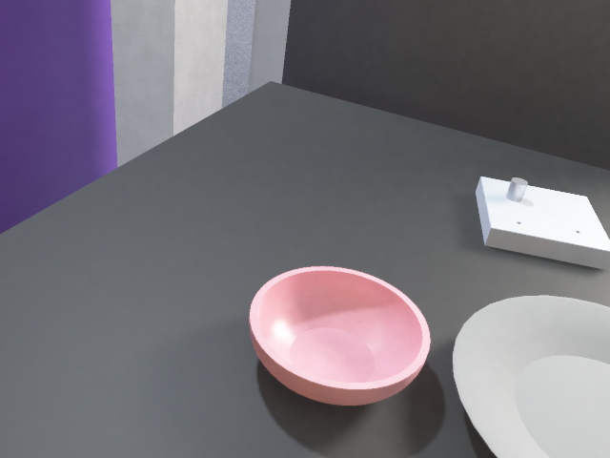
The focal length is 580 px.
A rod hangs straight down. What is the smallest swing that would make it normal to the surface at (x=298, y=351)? about 0°
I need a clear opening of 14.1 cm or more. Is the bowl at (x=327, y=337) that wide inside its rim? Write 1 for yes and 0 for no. 0
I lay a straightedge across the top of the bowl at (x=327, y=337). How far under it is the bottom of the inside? about 2.9 cm
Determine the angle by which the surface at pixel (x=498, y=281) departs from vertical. about 90°
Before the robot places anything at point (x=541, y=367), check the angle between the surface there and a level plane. about 0°
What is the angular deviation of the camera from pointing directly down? about 58°
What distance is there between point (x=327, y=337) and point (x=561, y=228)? about 24.8 cm
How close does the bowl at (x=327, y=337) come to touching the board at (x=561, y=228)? about 14.9 cm
